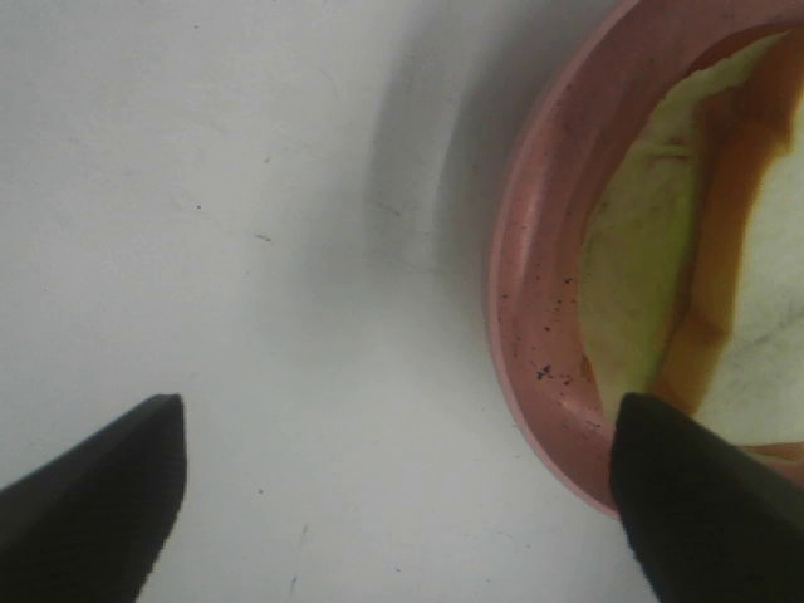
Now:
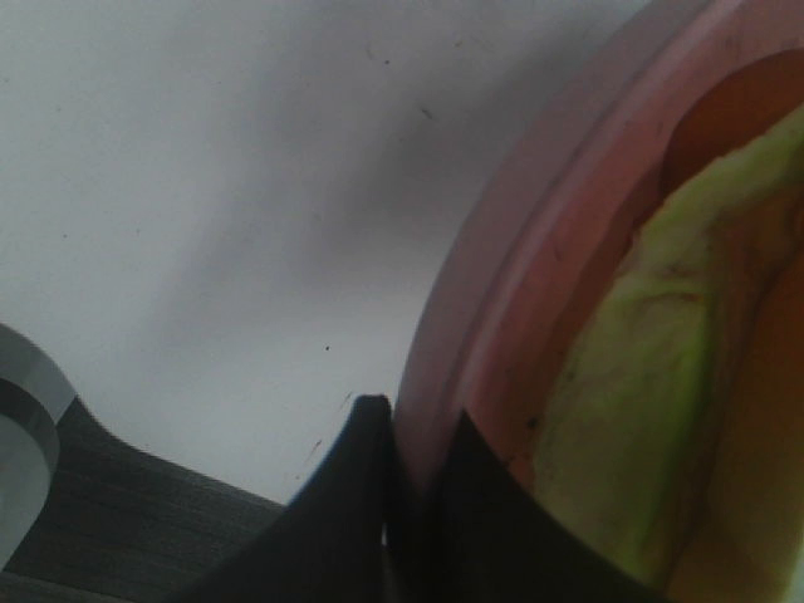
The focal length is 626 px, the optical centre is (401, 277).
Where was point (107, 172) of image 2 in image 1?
out of view
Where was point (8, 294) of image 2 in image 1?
out of view
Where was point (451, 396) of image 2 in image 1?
moved
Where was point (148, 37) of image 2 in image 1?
out of view
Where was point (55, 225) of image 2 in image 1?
out of view
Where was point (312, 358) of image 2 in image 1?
[248, 508]
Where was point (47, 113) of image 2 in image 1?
out of view
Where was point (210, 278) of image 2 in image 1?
hidden
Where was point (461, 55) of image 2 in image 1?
[268, 172]
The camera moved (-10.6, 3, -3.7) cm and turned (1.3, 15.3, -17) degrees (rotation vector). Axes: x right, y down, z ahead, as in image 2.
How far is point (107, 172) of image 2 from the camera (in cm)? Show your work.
Match in image 1: out of view, so can't triangulate
Estimated depth ~ 20.4 cm
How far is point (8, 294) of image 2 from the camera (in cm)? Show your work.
Match in image 1: out of view, so can't triangulate
Estimated depth ~ 20.7 cm
